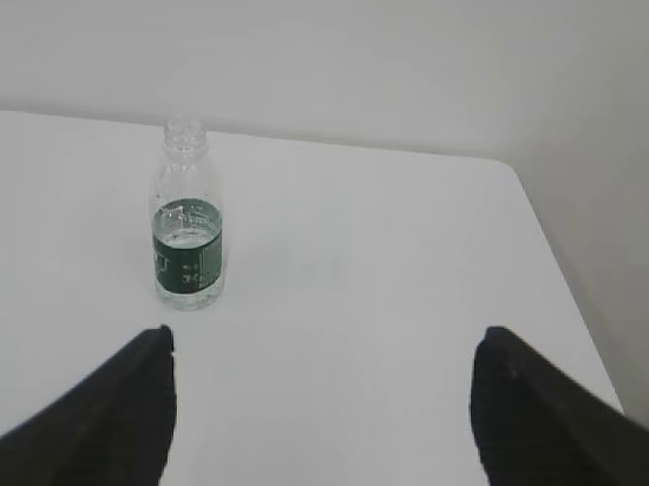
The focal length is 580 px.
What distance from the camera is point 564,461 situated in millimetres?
80

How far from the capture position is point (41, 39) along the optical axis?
672 millimetres

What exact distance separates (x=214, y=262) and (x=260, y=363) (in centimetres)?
9.3

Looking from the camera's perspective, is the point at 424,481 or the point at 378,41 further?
the point at 378,41

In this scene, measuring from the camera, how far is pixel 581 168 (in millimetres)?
796

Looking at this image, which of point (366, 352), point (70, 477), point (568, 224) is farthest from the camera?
point (568, 224)

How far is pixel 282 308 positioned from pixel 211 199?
0.420 feet

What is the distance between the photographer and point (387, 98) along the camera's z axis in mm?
726

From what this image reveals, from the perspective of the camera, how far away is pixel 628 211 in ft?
2.80

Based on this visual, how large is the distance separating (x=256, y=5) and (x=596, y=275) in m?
0.68

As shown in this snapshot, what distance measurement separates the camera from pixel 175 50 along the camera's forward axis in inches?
26.82

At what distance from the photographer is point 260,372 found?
0.48m

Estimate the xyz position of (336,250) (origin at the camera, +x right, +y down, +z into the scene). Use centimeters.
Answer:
(1.3, 0.8, 59.7)

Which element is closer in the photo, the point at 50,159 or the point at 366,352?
the point at 366,352

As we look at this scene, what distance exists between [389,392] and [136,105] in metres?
0.49

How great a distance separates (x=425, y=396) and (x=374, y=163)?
1.096ft

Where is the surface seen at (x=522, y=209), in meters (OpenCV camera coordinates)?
(0.238, -0.041, 0.697)

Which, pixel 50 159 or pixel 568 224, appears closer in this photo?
pixel 50 159

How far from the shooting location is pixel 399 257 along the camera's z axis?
60.1 centimetres

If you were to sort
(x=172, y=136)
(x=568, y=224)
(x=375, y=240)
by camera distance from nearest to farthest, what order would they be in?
(x=172, y=136), (x=375, y=240), (x=568, y=224)

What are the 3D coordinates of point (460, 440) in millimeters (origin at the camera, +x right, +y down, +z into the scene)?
(106, 153, 455)

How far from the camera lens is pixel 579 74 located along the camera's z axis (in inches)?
27.46

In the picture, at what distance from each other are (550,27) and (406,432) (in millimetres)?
483
